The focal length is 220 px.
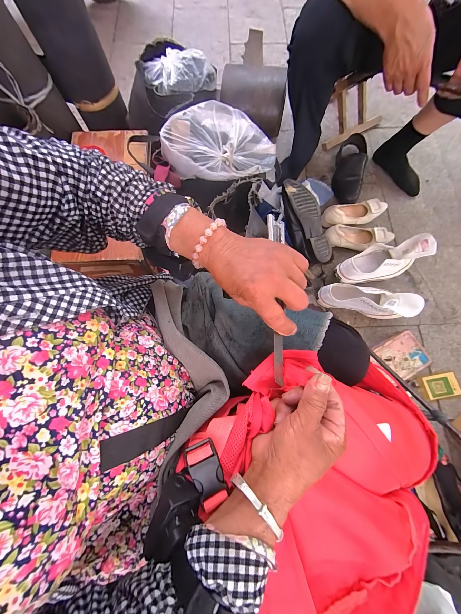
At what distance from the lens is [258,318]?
12.34 inches

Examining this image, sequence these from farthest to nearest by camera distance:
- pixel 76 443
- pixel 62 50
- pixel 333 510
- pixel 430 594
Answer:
pixel 62 50 > pixel 430 594 > pixel 333 510 > pixel 76 443

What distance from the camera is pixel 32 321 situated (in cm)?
16.7

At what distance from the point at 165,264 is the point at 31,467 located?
227 millimetres

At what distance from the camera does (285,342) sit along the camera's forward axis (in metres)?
0.298

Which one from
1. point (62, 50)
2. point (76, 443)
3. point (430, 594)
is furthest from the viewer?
point (62, 50)

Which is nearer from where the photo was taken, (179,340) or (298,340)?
(179,340)

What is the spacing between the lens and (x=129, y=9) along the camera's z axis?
3.637 feet

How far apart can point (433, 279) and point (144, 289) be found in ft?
3.061

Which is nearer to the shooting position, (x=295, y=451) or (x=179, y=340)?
(x=295, y=451)

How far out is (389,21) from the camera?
1.321 ft

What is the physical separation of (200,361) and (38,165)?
0.245 metres

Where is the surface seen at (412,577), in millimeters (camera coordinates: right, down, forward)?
(240, 357, 286)

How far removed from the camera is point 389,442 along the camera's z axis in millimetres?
249

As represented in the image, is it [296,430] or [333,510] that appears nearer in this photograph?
[296,430]

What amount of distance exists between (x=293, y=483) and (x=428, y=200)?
1.081 meters

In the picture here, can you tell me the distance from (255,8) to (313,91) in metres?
1.076

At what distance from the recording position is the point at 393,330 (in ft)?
2.339

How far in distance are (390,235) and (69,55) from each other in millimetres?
1099

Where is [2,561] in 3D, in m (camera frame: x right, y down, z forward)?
(-0.134, 0.150, 0.128)

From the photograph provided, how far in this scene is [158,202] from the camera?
23.8 cm

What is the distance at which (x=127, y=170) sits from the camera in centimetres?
24.4

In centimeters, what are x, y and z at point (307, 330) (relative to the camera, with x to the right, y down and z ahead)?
(10.8, 3.3, 30.5)
